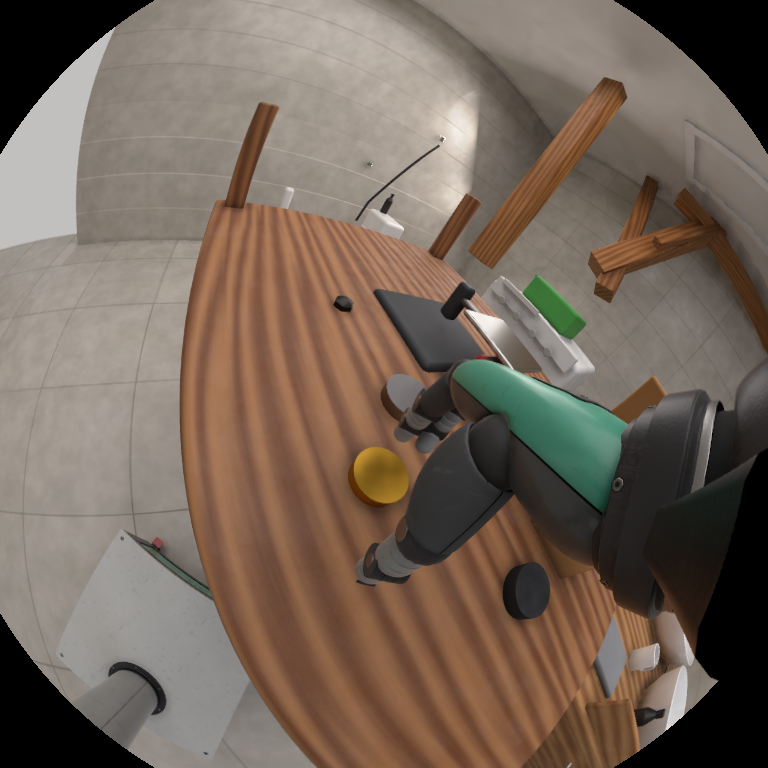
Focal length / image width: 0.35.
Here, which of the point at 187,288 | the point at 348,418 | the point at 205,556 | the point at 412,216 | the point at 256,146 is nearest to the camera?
the point at 205,556

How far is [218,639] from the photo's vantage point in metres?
0.34

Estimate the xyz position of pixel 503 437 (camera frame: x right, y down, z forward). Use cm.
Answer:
(4.1, 1.8, 8.6)

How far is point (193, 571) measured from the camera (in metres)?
0.59

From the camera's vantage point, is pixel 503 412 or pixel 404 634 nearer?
pixel 503 412

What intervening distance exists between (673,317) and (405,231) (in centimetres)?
291.7

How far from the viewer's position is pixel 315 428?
0.27 m

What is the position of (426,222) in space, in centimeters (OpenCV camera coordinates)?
(46.7, -177.6, 257.5)

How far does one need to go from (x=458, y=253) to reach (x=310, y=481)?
3565 millimetres

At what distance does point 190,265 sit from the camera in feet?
4.87

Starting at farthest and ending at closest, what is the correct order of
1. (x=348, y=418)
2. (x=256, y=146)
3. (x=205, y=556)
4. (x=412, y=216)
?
(x=412, y=216) → (x=256, y=146) → (x=348, y=418) → (x=205, y=556)

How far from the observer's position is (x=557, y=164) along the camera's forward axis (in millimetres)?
892

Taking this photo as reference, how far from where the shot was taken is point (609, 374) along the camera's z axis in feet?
6.65

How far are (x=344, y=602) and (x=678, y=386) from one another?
9.913ft

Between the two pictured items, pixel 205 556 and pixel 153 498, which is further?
pixel 153 498

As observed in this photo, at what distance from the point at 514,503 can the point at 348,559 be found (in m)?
0.26

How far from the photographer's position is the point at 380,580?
12.7 cm

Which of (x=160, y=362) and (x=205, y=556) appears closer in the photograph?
(x=205, y=556)

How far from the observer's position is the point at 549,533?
0.06 m

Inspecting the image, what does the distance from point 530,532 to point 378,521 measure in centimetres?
24.0

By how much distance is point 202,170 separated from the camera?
49.28 inches

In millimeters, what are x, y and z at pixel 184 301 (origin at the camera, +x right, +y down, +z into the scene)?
(-1215, -502, 1275)

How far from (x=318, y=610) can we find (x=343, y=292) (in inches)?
18.46
